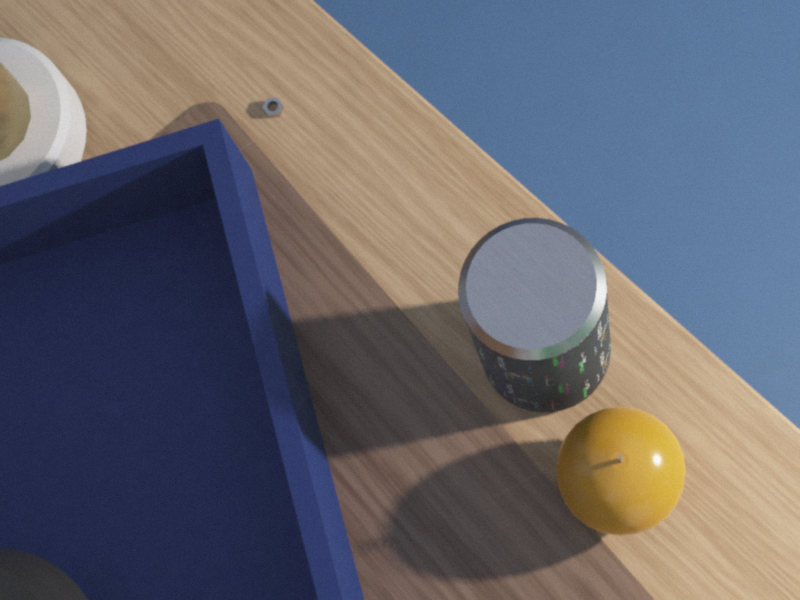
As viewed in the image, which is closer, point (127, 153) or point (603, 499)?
point (603, 499)

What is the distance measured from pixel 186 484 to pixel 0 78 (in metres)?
0.227

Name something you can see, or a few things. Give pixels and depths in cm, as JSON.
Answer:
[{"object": "nut", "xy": [269, 104], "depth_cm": 91.8}]

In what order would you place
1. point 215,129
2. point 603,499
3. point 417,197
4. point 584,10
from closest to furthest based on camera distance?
point 603,499 < point 215,129 < point 417,197 < point 584,10

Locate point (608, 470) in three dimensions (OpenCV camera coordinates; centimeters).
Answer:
(9.7, 7.9, 78.3)

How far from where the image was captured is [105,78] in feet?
3.079

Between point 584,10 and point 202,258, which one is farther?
point 584,10

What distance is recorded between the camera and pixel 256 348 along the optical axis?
2.633ft

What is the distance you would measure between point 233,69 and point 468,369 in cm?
21.6

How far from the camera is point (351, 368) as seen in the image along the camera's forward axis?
34.32 inches

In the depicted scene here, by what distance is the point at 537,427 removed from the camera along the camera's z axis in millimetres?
853

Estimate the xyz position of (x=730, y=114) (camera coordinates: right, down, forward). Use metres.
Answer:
(0.304, -0.171, 1.551)

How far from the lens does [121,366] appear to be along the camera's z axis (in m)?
0.886

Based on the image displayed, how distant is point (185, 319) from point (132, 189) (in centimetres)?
7.5

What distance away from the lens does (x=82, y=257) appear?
90.5cm

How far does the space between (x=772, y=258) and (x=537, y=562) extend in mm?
746

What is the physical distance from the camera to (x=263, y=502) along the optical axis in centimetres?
85.6

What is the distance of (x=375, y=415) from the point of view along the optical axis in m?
0.863
